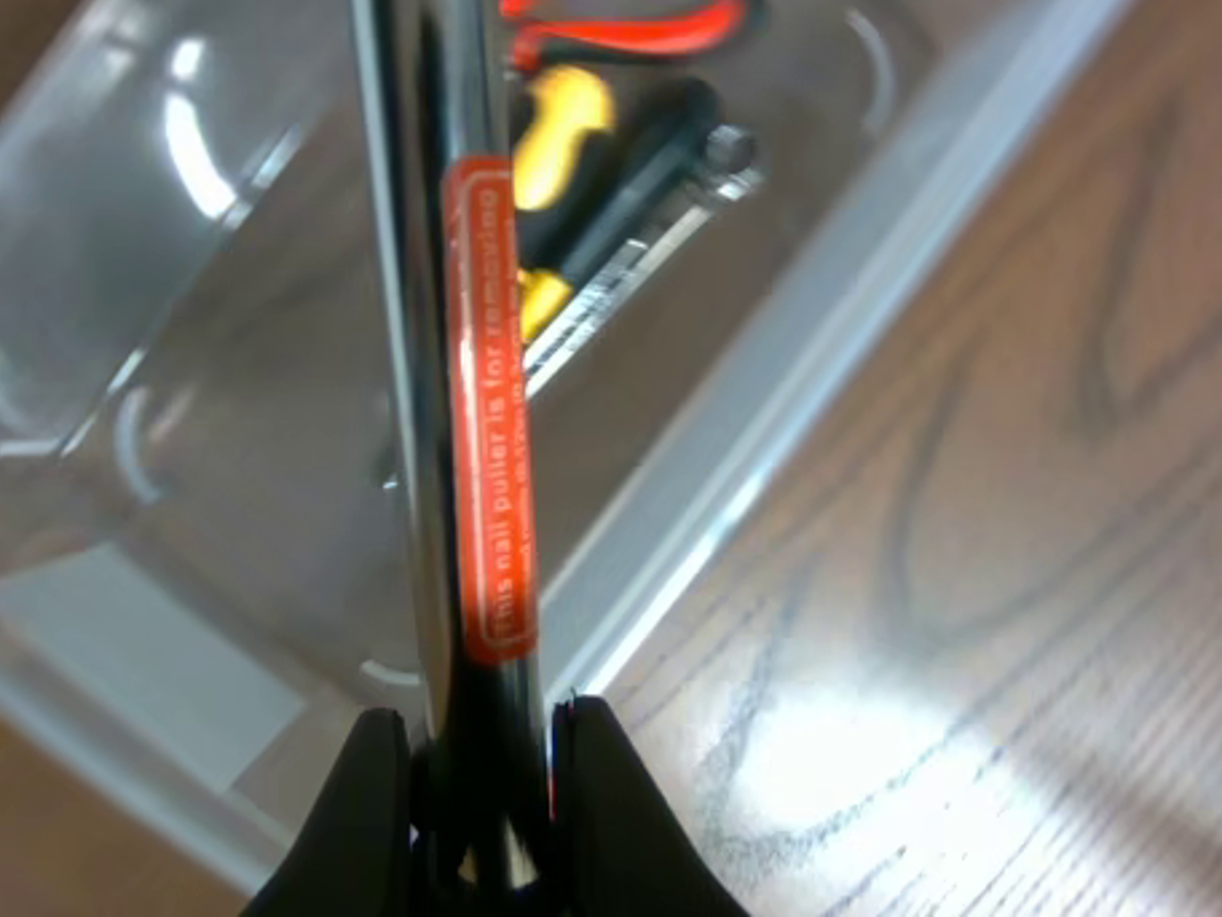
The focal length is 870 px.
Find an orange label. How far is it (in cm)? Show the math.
Location: (489, 382)
Edges: (474, 156), (502, 660)
Size in the image = sqrt((502 - 474)**2 + (660 - 156)**2) = 505 px
True size ~ 4.4 cm
Distance from the camera = focal length * true size / size in the image = 870 * 4.4 / 505 = 7.6 cm
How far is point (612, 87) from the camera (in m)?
0.283
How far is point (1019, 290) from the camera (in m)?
0.283
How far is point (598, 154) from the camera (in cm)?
27.7
